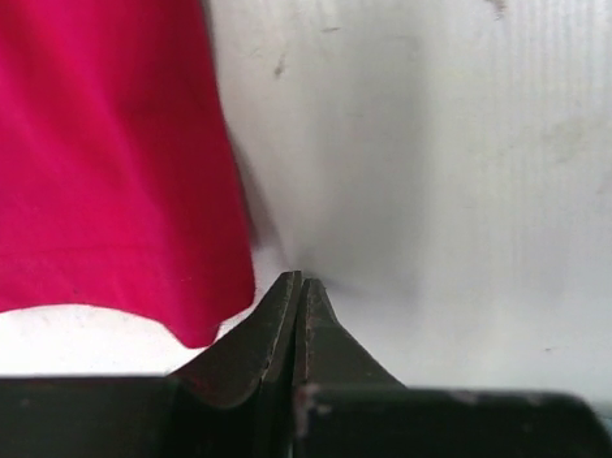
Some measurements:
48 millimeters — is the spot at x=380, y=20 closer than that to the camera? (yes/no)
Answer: no
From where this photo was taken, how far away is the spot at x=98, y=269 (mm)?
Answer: 167 millimeters
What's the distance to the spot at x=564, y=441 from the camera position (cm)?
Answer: 3.1 centimeters
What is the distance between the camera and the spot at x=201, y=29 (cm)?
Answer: 11.9 centimeters
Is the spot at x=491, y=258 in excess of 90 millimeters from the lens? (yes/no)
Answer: yes
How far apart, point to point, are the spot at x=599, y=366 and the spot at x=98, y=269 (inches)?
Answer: 6.2 inches
